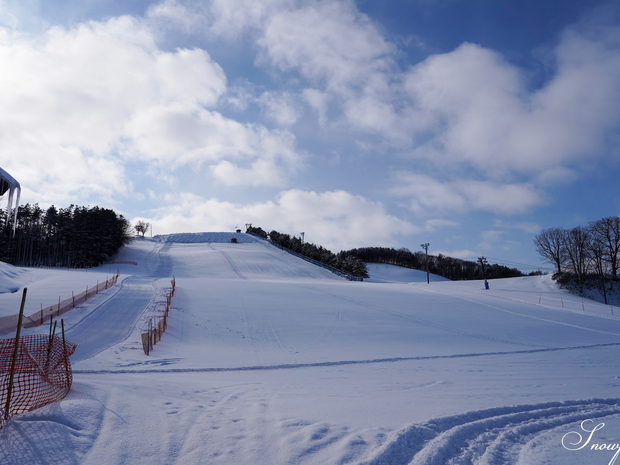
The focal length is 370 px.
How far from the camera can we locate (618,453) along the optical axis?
488 cm

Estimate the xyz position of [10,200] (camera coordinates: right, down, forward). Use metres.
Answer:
(-5.05, -0.53, 6.25)

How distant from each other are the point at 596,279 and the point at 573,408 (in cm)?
5112

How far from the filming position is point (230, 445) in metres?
4.52

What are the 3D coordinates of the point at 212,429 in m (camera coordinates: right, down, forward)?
(-1.33, 2.68, 5.02)

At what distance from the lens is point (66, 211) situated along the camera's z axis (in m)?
68.7

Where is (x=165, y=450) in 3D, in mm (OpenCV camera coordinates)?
(-1693, 2564, 4331)

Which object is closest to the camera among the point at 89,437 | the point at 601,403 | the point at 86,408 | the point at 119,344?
the point at 89,437

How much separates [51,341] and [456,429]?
7900 millimetres

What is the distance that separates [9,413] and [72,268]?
177 ft

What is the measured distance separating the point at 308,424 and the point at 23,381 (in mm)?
4776

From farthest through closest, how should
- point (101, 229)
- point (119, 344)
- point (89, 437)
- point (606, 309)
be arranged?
point (101, 229) → point (606, 309) → point (119, 344) → point (89, 437)

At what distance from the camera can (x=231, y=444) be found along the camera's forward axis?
457cm

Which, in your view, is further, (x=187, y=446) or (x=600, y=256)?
(x=600, y=256)

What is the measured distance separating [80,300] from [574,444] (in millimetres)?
23311

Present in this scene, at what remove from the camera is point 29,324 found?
15.4 meters

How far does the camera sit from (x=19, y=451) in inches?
152

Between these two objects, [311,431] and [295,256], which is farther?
[295,256]

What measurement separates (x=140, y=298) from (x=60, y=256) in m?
53.1

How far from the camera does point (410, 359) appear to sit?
1383 centimetres

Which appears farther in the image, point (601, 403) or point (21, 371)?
point (601, 403)

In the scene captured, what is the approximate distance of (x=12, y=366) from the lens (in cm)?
511

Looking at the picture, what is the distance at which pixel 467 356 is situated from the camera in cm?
1450
